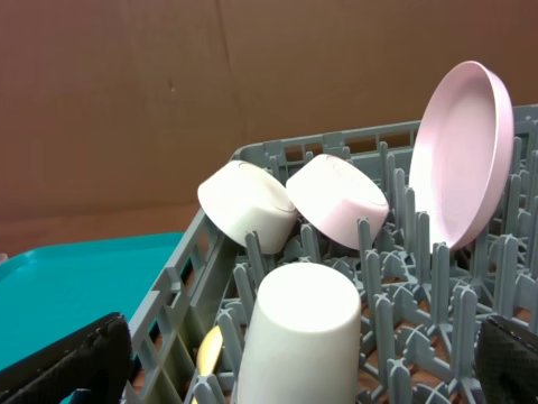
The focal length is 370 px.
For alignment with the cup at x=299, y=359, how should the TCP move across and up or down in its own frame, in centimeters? left: 0.2 centimeters, then down: 7.7 centimeters
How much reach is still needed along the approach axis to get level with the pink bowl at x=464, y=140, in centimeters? ~29.2 centimeters
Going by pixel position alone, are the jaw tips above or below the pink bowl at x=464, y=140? below
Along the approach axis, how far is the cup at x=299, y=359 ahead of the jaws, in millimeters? ~61 millimeters
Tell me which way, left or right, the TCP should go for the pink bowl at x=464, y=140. right
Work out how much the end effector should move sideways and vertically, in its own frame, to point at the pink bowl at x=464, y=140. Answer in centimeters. right: 16.3 centimeters, then down: 2.7 centimeters
